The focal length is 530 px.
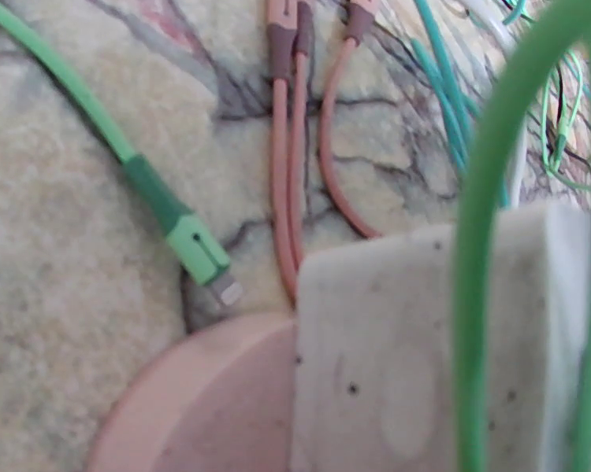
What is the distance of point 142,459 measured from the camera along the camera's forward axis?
0.081m

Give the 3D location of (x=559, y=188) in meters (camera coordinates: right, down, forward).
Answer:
(0.198, -0.038, 0.346)

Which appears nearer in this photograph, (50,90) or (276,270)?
(50,90)

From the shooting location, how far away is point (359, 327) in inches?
3.35

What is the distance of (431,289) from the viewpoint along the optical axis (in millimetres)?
74

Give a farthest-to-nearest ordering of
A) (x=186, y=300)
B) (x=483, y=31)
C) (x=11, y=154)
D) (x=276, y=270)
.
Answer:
(x=483, y=31), (x=276, y=270), (x=186, y=300), (x=11, y=154)

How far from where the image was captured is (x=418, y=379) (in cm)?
7.4

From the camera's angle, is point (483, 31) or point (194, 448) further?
point (483, 31)

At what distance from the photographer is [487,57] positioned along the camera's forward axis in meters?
0.276

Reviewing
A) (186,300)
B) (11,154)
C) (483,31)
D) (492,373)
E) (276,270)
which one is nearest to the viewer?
(492,373)

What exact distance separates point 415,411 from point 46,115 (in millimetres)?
91

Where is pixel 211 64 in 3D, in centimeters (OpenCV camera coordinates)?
(-2.0, -4.6, 13.3)

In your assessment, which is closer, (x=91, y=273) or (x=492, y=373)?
(x=492, y=373)

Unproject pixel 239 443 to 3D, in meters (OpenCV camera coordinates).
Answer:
(-0.009, 0.037, 0.089)

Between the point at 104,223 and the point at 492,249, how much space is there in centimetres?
7.9

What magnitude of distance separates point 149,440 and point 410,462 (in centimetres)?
4.5

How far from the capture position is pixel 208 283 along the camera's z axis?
4.83 inches

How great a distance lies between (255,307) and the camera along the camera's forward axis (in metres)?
0.134

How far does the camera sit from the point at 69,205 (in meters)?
0.102

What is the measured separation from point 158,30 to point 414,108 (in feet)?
0.374

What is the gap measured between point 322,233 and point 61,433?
0.091 m

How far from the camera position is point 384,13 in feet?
0.654

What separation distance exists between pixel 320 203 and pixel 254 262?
0.031 m
